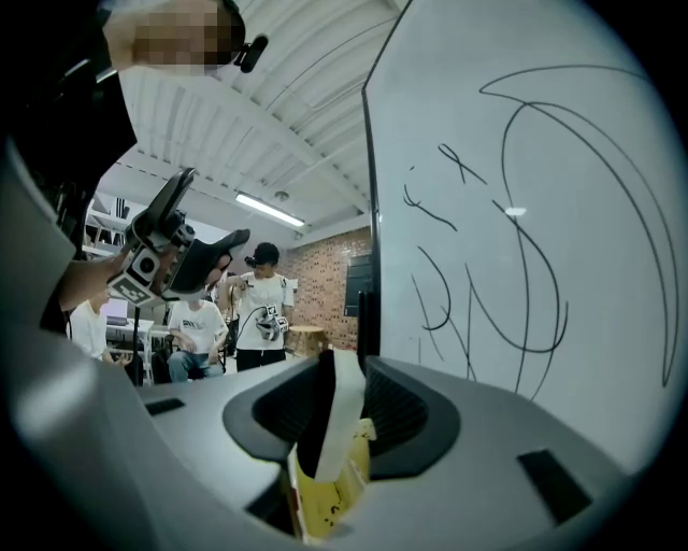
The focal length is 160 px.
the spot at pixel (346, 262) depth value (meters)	2.8
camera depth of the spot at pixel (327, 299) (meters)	2.9
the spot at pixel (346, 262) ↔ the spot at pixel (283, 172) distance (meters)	1.7
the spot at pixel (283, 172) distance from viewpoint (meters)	2.0
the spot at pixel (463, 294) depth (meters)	0.1
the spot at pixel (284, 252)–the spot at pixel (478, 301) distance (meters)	4.3
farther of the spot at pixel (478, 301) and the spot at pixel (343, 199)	spot at pixel (343, 199)
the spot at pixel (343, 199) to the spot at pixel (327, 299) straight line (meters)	1.8
